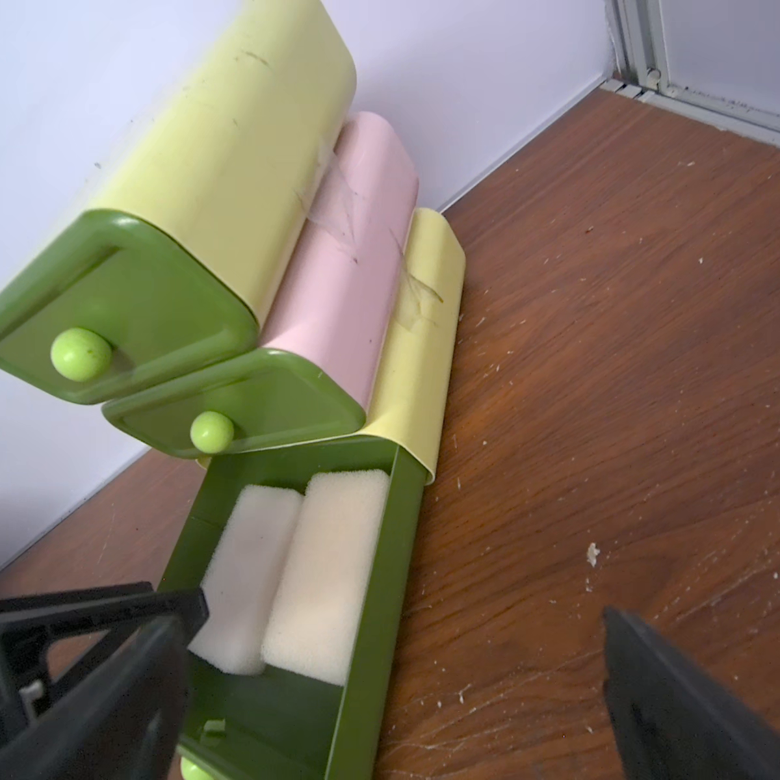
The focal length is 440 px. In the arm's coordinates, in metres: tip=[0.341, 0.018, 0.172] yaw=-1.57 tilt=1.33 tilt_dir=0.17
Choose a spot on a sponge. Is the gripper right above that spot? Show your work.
Sponge: at (318, 602)
Where the gripper would land: (585, 762)
Error right in the image ≈ -0.126 m
Error up in the image ≈ 0.078 m
Image right, in the arm's axes = (cos(yaw), sin(yaw)) = (cos(-1.57), sin(-1.57)) = (0.001, -1.000)
Image up, in the arm's axes = (-sin(yaw), cos(yaw)) = (1.000, 0.001)
Move = error right × image right + error up × image up = -0.126 × (0.001, -1.000) + 0.078 × (1.000, 0.001) = (0.078, 0.126) m
New position = tip + move = (0.341, 0.018) + (0.078, 0.126) = (0.419, 0.144) m
Distance to move = √(0.078² + 0.126²) = 0.148 m
Lined up (within 0.02 m)? 0.148 ≥ 0.02, so no
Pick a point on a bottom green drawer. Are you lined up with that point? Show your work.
Bottom green drawer: at (301, 727)
Where the gripper would land: (585, 762)
Error right in the image ≈ -0.155 m
Error up in the image ≈ 0.027 m
Image right, in the arm's axes = (cos(yaw), sin(yaw)) = (cos(-1.57), sin(-1.57)) = (0.001, -1.000)
Image up, in the arm's axes = (-sin(yaw), cos(yaw)) = (1.000, 0.001)
Move = error right × image right + error up × image up = -0.155 × (0.001, -1.000) + 0.027 × (1.000, 0.001) = (0.027, 0.155) m
New position = tip + move = (0.341, 0.018) + (0.027, 0.155) = (0.368, 0.173) m
Distance to move = √(0.027² + 0.155²) = 0.157 m
Lined up (within 0.02 m)? 0.157 ≥ 0.02, so no
